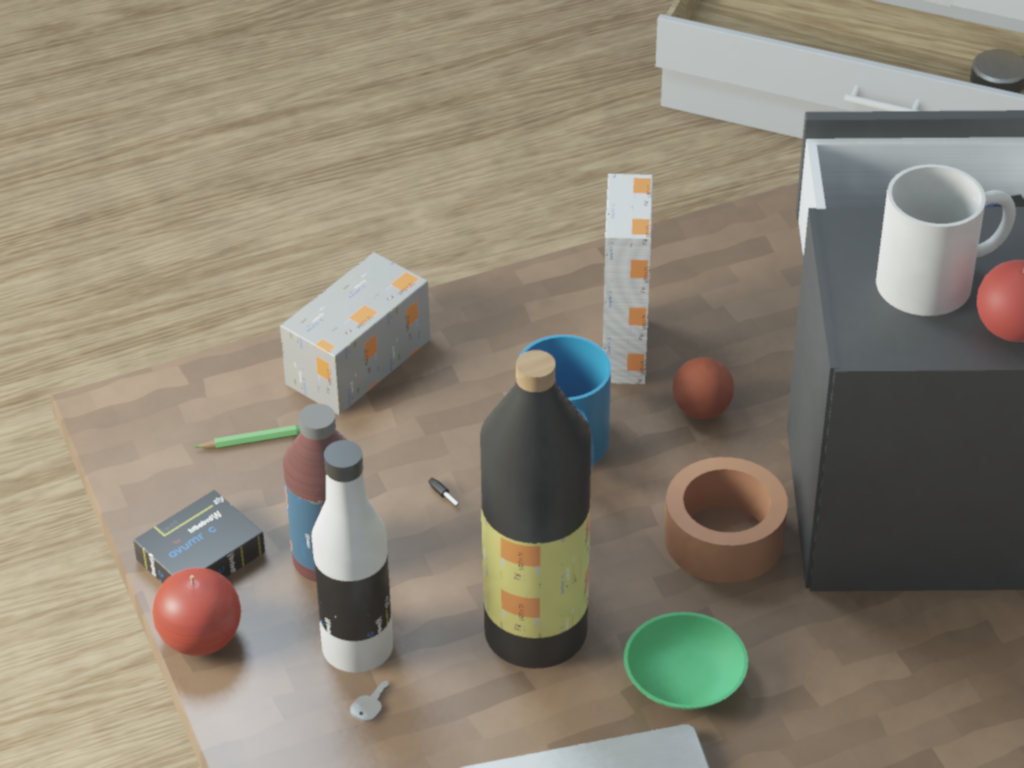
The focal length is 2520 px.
Tell me which of the ball at pixel (703, 388) and the mug at pixel (935, 238) sits nearer to the lens.
[A] the mug
[B] the ball
A
How far into the scene is the box at pixel (627, 275), counting from the camera?
[A] 14.7 metres
[B] 4.2 metres
[C] 7.9 metres
[D] 2.3 metres
D
What's the distance to the bottle at pixel (535, 520) from the camera position?
[A] 5.6 metres
[B] 3.3 metres
[C] 1.2 metres
[D] 2.0 metres
D
